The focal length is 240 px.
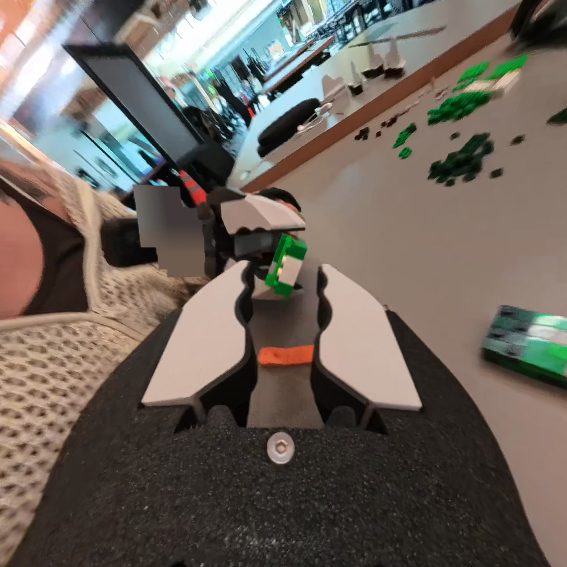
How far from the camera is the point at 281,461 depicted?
51 millimetres

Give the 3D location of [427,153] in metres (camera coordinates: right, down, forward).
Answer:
(0.189, -0.171, 0.312)

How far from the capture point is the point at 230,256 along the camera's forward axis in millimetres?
233

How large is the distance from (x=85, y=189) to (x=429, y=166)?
42.7 centimetres

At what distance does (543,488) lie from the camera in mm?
107

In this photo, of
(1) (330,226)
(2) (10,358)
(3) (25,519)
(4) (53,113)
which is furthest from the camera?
(4) (53,113)

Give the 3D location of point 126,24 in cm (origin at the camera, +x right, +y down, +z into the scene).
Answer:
(-247.1, -408.3, 375.2)

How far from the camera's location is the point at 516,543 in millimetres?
41

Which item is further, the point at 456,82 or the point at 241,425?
the point at 456,82

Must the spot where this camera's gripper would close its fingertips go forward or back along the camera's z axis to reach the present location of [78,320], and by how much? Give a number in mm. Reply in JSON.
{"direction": "forward", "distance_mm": 80}

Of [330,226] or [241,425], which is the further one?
[330,226]

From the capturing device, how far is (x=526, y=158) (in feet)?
0.736

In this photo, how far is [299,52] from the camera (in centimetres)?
284.2

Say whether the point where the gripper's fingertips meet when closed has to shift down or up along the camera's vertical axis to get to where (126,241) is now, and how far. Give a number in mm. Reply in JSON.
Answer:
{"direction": "up", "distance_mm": 25}

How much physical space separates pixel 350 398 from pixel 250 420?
170 mm

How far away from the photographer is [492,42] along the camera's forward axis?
41.4 centimetres

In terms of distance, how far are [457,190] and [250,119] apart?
10.477 feet

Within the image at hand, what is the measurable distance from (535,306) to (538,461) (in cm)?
8.8

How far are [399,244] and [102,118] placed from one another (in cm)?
656.7

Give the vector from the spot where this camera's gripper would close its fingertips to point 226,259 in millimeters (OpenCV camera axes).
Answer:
(-56, -14, 87)

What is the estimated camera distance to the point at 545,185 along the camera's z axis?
19.7cm

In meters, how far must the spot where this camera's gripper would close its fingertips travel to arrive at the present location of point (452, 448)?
0.108

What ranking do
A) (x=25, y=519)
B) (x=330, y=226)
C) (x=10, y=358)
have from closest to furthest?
(x=25, y=519) < (x=10, y=358) < (x=330, y=226)

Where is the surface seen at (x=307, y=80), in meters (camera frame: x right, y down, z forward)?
(0.119, -1.019, 1.194)

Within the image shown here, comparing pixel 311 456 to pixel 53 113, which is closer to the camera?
pixel 311 456

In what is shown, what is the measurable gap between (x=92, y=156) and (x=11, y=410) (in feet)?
20.746

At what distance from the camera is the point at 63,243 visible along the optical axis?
0.258 metres
